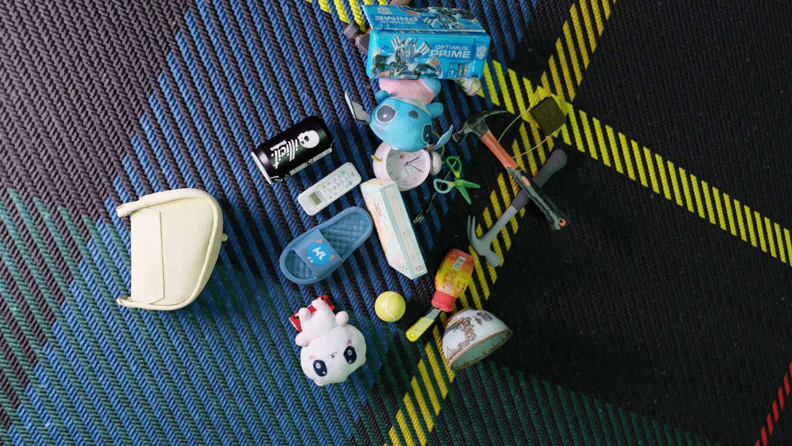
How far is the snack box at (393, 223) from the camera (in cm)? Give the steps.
Endpoints: (375, 178), (413, 279)
Real size ≈ 21.8 cm
Apparent size = √((413 - 375)² + (279 - 178)²) = 108 px
Focal length ≈ 570 px
Depth = focal length × real size / apparent size = 570 × 21.8 / 108 = 115.1 cm
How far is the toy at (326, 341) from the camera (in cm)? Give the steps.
Endpoints: (319, 297), (319, 386)
Real size ≈ 18.1 cm
Apparent size = 386 - 297 = 89 px
Depth = focal length × real size / apparent size = 570 × 18.1 / 89 = 115.9 cm
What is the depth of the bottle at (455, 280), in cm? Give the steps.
Endpoints: (464, 252), (439, 309)
Real size ≈ 13.6 cm
Apparent size = √((464 - 439)² + (309 - 252)²) = 62 px
Depth = focal length × real size / apparent size = 570 × 13.6 / 62 = 125.0 cm
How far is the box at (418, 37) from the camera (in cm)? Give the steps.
Endpoints: (369, 41), (490, 41)
Real size ≈ 24.1 cm
Apparent size = 490 - 369 = 121 px
Depth = focal length × real size / apparent size = 570 × 24.1 / 121 = 113.5 cm
